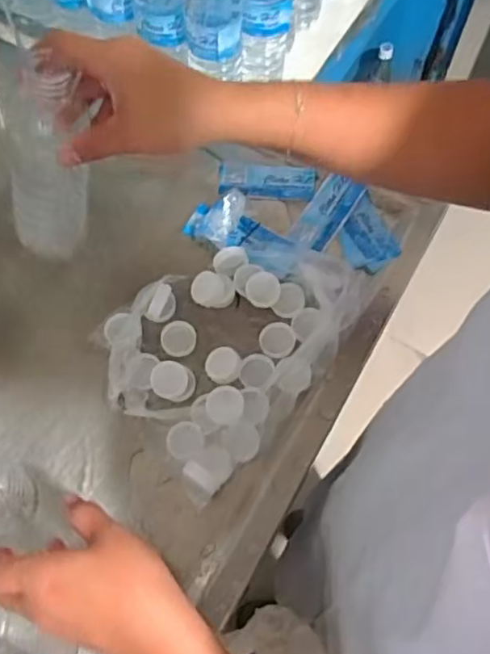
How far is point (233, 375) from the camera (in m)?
0.529
